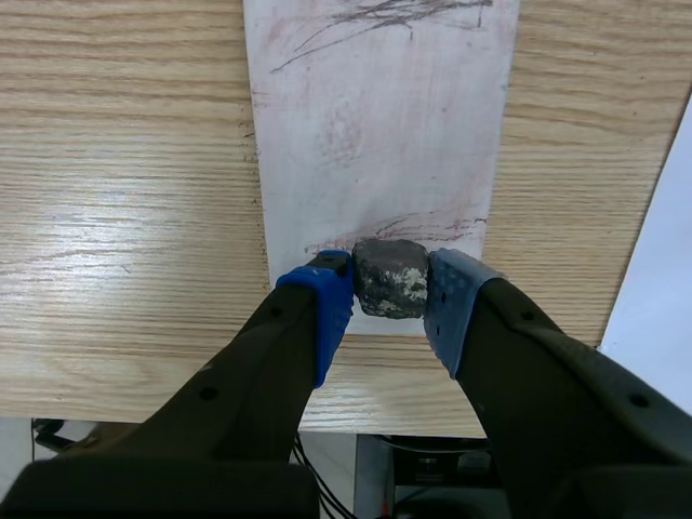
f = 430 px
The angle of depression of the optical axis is 63°.
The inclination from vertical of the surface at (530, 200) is 90°.
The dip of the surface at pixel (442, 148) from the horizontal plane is 1°.
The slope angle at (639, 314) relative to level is 1°.
